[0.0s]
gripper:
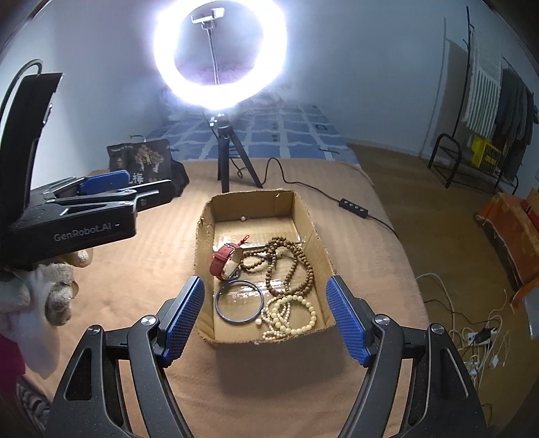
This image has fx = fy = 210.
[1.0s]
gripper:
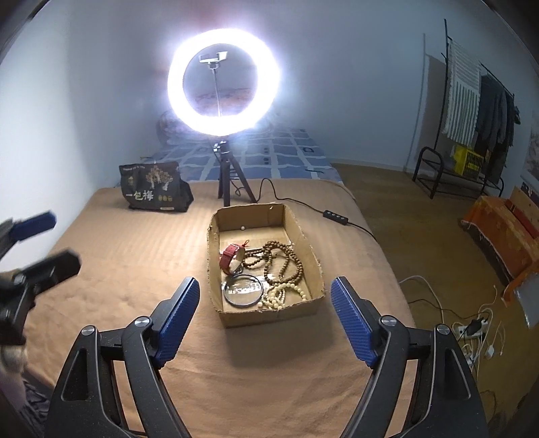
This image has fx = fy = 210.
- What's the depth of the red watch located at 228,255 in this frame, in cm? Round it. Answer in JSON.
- {"answer_cm": 35}
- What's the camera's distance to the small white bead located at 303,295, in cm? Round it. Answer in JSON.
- {"answer_cm": 34}
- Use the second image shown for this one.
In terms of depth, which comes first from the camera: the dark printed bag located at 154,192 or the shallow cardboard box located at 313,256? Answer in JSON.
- {"answer": "shallow cardboard box"}
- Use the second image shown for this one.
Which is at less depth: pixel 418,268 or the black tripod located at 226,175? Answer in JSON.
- {"answer": "black tripod located at 226,175"}
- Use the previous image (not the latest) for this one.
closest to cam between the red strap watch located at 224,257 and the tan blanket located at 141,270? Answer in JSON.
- {"answer": "red strap watch"}
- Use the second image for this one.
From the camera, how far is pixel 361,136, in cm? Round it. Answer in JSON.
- {"answer_cm": 162}
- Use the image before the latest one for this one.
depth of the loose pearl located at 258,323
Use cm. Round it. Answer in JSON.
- {"answer_cm": 26}
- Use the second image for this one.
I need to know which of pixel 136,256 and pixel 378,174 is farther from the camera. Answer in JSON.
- {"answer": "pixel 378,174"}
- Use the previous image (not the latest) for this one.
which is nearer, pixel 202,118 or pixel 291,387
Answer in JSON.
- {"answer": "pixel 291,387"}
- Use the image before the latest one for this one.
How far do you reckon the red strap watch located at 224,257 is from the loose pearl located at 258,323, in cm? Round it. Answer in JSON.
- {"answer_cm": 10}
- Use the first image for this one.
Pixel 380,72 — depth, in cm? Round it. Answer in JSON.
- {"answer_cm": 112}
